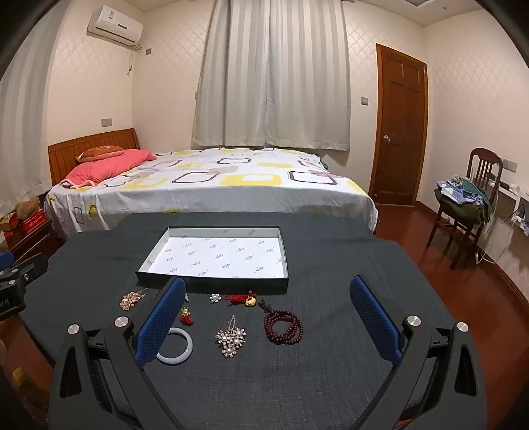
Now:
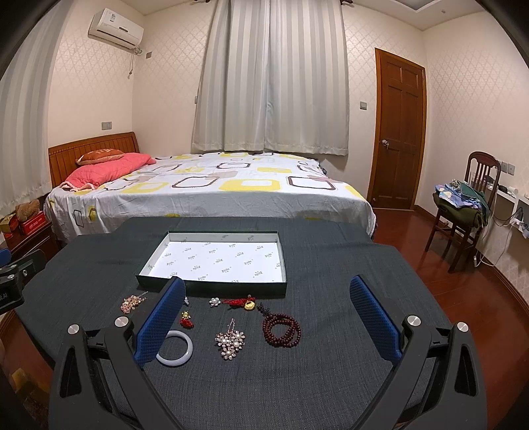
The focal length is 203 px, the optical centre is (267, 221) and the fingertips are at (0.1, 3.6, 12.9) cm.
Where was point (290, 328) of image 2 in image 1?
[291, 324]
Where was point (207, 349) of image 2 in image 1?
[207, 347]
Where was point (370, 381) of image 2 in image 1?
[373, 379]
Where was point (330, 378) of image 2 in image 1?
[332, 376]
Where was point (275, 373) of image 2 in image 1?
[277, 370]
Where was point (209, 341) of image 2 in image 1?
[210, 338]
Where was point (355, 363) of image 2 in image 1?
[358, 360]
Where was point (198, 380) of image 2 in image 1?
[198, 378]
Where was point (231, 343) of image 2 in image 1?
[232, 340]
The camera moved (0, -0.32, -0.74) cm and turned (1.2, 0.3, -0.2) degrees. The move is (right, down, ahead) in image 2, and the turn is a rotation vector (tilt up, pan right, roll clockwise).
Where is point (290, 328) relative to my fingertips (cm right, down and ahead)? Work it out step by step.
Same point in image 1: (291, 324)
Lens distortion: too large to triangulate
Depth by eye ≈ 30.1 cm
Right of the camera ≈ 3.8 cm
Down from the camera ≈ 17.5 cm
Offset = (right, down, depth) - fingertips = (3.8, 17.5, 30.1) - (0.1, 3.6, 12.9) = (3.7, 13.9, 17.2) cm
Between the fingers? no
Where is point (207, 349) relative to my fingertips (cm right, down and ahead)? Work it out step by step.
Same point in image 1: (207, 347)
Lens distortion: too large to triangulate
Depth by eye ≈ 26.8 cm
Right of the camera ≈ -9.6 cm
Down from the camera ≈ 20.5 cm
Offset = (right, down, depth) - fingertips = (-9.6, 20.5, 26.8) - (0.1, 3.6, 12.9) = (-9.7, 16.9, 13.9) cm
Between the fingers? no
